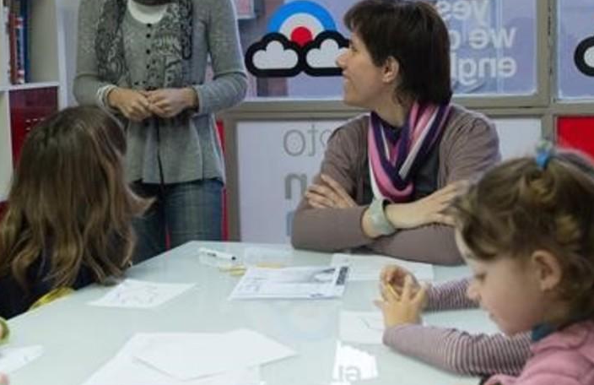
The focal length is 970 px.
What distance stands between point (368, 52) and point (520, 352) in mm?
1114

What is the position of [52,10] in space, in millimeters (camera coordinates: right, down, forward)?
(-899, -669, 3581)

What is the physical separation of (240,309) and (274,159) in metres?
2.00

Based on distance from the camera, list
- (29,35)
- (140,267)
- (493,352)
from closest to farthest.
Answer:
1. (493,352)
2. (140,267)
3. (29,35)

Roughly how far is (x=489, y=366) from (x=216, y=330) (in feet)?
1.65

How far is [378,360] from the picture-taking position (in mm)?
1546

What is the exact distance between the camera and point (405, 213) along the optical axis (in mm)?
2239

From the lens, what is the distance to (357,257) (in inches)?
90.3

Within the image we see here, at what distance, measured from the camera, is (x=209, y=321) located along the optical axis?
1.78 meters

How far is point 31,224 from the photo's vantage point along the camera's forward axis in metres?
1.90

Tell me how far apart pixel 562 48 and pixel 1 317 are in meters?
2.34

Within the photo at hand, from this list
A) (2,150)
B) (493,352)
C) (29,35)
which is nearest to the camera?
(2,150)

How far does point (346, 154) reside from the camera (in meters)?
2.46

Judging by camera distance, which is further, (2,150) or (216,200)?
(216,200)

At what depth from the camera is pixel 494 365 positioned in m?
1.47

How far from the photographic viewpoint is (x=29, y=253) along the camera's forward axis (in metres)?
1.91

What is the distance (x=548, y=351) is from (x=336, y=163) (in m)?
1.36

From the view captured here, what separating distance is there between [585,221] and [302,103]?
269 cm

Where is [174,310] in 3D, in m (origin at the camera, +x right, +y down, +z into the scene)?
(-0.24, 0.23, 1.86)

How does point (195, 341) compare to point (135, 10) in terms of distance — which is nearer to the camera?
point (195, 341)

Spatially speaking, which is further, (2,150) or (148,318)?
(148,318)

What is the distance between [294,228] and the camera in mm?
2408

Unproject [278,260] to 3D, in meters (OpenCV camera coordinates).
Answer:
(-0.05, 0.16, 2.32)
